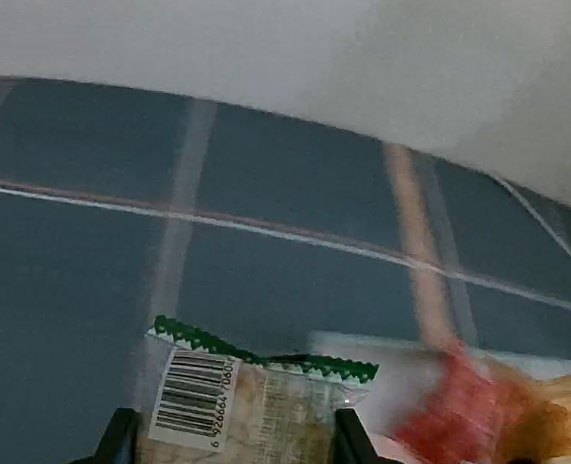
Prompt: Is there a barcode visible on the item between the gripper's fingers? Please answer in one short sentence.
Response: Yes, a barcode is visible on it.

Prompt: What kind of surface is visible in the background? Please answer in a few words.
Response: A dark, tile-like surface with pale lines.

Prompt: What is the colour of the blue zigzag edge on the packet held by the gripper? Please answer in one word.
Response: Green.

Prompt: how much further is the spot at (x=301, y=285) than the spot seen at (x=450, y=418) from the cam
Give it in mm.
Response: 75 millimetres.

